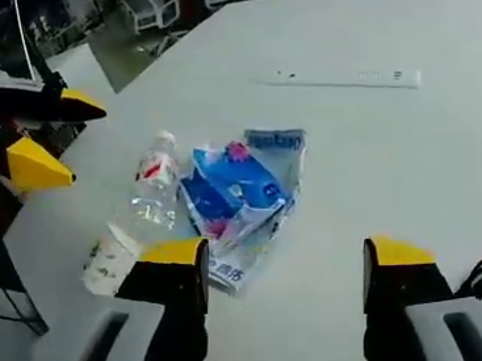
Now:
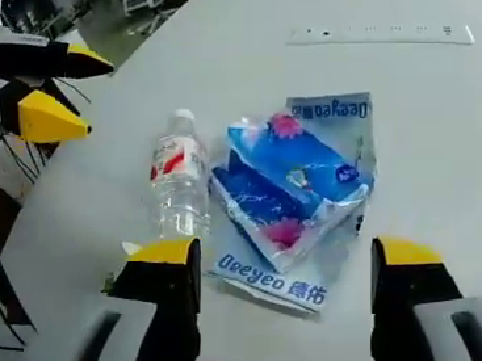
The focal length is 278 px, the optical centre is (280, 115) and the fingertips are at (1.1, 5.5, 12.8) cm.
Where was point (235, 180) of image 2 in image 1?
[195, 188]
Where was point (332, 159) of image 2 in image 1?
[265, 178]
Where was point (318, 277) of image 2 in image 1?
[238, 263]
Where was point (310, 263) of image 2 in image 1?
[234, 252]
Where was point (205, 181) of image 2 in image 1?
[175, 187]
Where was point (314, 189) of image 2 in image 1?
[246, 199]
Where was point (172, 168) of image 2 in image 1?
[150, 175]
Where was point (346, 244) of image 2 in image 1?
[263, 242]
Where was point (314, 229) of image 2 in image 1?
[237, 227]
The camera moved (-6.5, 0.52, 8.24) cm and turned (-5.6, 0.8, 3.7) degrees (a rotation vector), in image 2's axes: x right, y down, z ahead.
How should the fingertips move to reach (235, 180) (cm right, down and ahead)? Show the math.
In image 1: (195, 188)
Lens distortion: too large to triangulate
Estimated depth ≈ 25.7 cm
Right of the camera ≈ -4.2 cm
Down from the camera ≈ 6.2 cm
From the fingertips = (right, down, depth) - fingertips = (-4.2, 6.2, 25.7) - (1.1, 5.5, 12.8) = (-5.3, 0.7, 12.9) cm
Is that point where the fingertips would close? no
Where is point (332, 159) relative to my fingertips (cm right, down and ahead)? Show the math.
In image 1: (265, 178)
Lens distortion: small
With the camera's turn undone = (265, 178) rotated by (5.6, -0.8, -3.7) degrees = (265, 151)
Shift in x = 265 - 332 = -67 px
Pixels from centre = 265 - 280 = -15 px
Depth = (focal length * move right - pixels from centre * move ahead) / shift = (278 * (-6.5) - (-15) * 8.24) / (-67) = (-1807 - (-123.6)) / (-67) = -1683.4 / (-67) = 25.1 cm
Right of the camera ≈ 4.9 cm
Down from the camera ≈ 4.1 cm
From the fingertips = (right, down, depth) - fingertips = (4.9, 4.1, 25.1) - (1.1, 5.5, 12.8) = (3.8, -1.4, 12.3) cm
Is that point where the fingertips would close? no
